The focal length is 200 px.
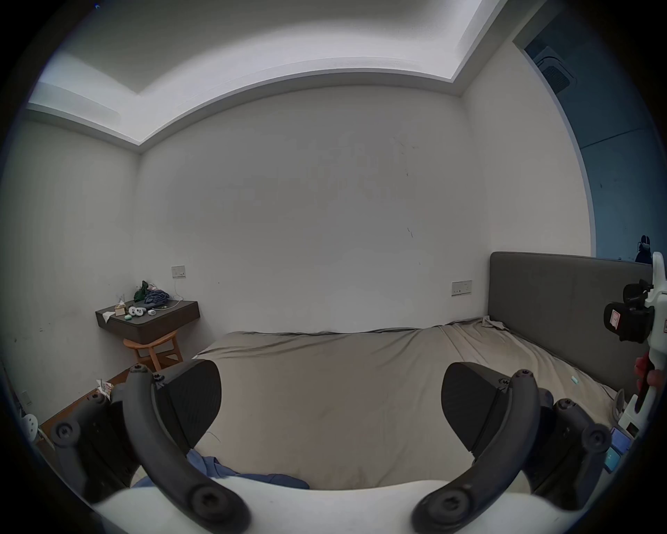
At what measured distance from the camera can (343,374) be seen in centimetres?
82.9

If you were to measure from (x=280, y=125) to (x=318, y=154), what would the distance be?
407 mm

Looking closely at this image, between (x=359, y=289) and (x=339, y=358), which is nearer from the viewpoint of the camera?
(x=339, y=358)

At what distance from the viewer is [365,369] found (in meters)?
0.856

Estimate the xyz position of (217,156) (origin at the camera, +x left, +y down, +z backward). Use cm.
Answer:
(91.5, -87.8, -122.7)

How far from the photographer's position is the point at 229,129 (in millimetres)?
1202

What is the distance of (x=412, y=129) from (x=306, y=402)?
172.3 centimetres

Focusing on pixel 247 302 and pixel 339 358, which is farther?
pixel 247 302

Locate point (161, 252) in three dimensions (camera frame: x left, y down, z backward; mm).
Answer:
(1535, -139, -1322)

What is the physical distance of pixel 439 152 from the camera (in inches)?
44.29

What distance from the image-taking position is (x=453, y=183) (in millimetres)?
1144

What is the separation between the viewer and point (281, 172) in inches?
47.85

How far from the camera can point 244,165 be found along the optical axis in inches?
48.22

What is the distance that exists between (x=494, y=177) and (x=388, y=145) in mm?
808

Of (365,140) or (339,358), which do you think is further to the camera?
(365,140)

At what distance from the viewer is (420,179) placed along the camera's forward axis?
116.1cm

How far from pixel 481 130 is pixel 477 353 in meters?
1.548

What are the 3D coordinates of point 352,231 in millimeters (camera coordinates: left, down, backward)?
(-116, -231, -1223)

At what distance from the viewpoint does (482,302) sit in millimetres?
1208

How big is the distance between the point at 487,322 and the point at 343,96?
197.0cm

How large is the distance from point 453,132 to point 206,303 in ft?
7.656
